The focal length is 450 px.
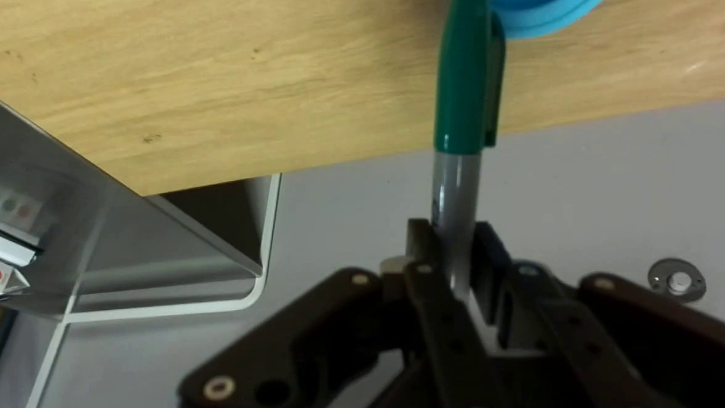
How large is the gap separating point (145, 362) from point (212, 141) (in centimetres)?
72.8

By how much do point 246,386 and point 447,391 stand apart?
0.037 m

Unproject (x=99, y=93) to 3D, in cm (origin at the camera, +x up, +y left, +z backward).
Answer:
(11.5, 27.4, -47.0)

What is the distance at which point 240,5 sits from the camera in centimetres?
37.6

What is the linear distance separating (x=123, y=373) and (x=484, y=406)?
3.876ft

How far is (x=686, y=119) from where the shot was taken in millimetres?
715

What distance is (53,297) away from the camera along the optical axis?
1.054 m

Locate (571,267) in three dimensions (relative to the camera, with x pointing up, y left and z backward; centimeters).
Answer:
(-9.9, -32.6, -70.8)

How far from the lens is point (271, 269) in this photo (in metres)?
0.999

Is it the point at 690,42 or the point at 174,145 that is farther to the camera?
the point at 174,145

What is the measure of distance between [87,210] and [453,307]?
0.749m

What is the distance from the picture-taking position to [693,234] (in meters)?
0.656

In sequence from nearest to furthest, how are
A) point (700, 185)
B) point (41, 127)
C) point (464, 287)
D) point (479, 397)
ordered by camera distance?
1. point (479, 397)
2. point (464, 287)
3. point (41, 127)
4. point (700, 185)

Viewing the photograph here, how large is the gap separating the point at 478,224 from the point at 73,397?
1264mm

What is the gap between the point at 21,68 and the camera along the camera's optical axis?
1.448 feet

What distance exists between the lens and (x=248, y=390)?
0.272 feet

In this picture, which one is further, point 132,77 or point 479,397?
point 132,77

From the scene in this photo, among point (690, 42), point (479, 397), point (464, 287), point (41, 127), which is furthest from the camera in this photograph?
point (41, 127)

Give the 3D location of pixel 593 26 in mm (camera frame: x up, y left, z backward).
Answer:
(149, -193, -383)

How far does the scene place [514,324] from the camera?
0.120m

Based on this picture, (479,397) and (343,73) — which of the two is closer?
(479,397)

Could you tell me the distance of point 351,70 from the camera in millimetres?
433

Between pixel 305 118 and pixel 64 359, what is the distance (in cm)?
107.3
